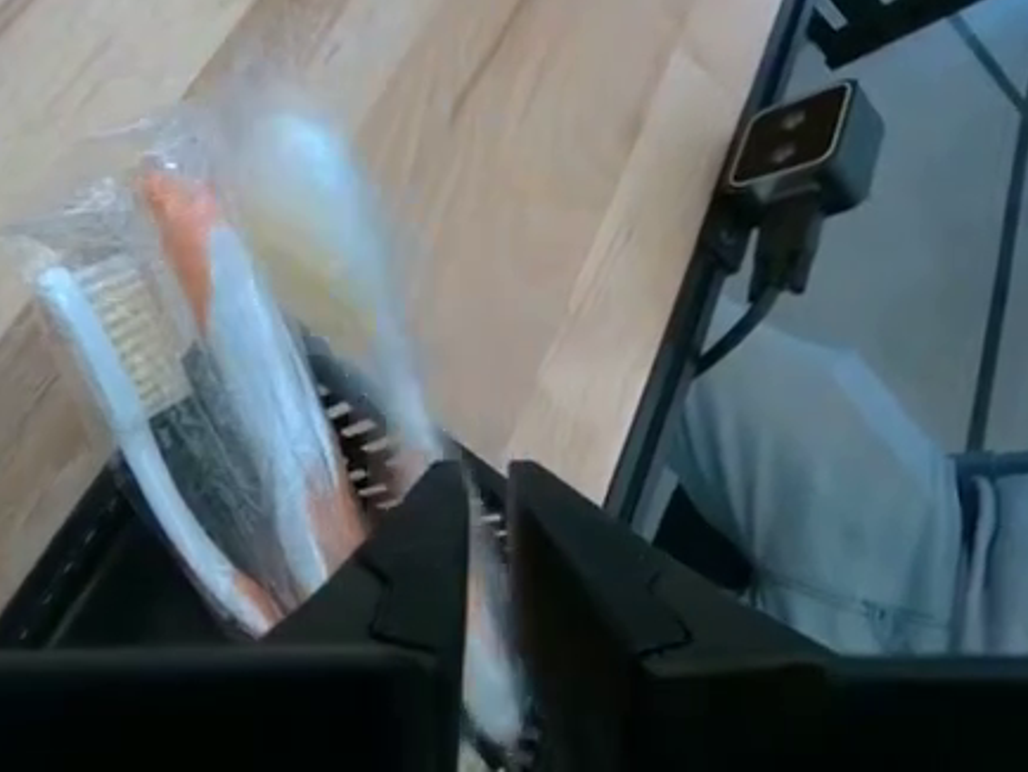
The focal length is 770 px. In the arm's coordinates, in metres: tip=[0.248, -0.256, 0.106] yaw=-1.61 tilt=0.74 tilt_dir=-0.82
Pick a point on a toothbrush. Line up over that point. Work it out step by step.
Toothbrush: at (98, 299)
Going straight down, the gripper lands at: (346, 482)
Error right in the image ≈ -0.046 m
Error up in the image ≈ 0.029 m
Image right, in the arm's axes = (cos(yaw), sin(yaw)) = (cos(-1.61), sin(-1.61)) = (-0.039, -0.999)
Image up, in the arm's axes = (-sin(yaw), cos(yaw)) = (0.999, -0.039)
Move = error right × image right + error up × image up = -0.046 × (-0.039, -0.999) + 0.029 × (0.999, -0.039) = (0.031, 0.045) m
New position = tip + move = (0.248, -0.256) + (0.031, 0.045) = (0.279, -0.211) m
Length of the move = √(0.031² + 0.045²) = 0.055 m
Lined up before moving (within 0.02 m)? 0.055 ≥ 0.02, so no
